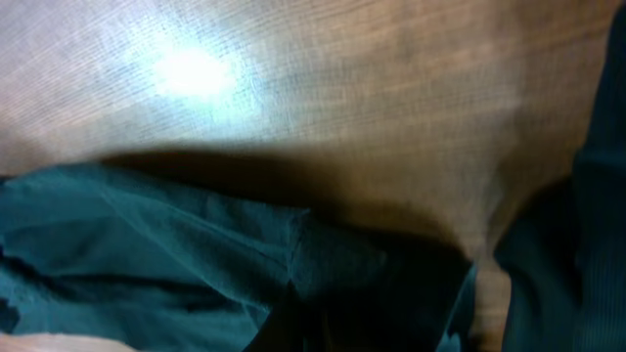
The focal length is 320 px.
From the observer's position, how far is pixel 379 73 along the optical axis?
0.133 meters

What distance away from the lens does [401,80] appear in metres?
0.131

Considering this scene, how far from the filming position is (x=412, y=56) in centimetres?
12.6

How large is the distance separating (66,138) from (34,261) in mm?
167

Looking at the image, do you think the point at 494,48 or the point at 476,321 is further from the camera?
the point at 476,321

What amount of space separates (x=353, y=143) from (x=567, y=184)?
0.087m

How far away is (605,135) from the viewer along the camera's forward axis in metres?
0.093

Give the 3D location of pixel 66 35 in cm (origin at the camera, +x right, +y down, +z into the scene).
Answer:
(-14.6, -8.3, 18.7)

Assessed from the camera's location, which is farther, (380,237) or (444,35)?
(380,237)

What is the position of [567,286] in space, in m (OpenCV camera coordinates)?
(0.096, 0.042, 0.117)

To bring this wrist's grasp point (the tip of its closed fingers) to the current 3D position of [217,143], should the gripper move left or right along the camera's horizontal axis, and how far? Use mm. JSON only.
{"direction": "left", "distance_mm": 52}

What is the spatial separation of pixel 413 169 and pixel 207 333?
210mm

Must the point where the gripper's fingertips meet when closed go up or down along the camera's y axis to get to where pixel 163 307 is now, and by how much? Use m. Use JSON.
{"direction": "down", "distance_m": 0.071}

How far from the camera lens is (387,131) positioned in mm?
142

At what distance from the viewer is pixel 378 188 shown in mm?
155

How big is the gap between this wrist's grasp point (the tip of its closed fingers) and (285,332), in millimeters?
35

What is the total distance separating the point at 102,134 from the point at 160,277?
11.7 cm

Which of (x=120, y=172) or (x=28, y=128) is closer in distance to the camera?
(x=120, y=172)

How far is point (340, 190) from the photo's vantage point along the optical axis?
16.2 centimetres

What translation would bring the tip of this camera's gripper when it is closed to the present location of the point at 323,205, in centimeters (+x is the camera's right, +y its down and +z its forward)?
(0.7, -1.8, 7.5)

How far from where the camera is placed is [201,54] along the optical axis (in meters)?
0.160

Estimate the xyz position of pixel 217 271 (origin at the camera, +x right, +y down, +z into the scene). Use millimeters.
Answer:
(-56, 59, 192)

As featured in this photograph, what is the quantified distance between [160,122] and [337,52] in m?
0.115

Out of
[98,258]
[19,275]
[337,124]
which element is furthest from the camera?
[19,275]

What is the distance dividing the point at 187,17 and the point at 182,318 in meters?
0.218

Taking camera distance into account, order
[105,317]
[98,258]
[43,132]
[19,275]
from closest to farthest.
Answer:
[43,132] → [98,258] → [105,317] → [19,275]

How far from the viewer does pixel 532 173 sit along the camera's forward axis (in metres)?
0.127
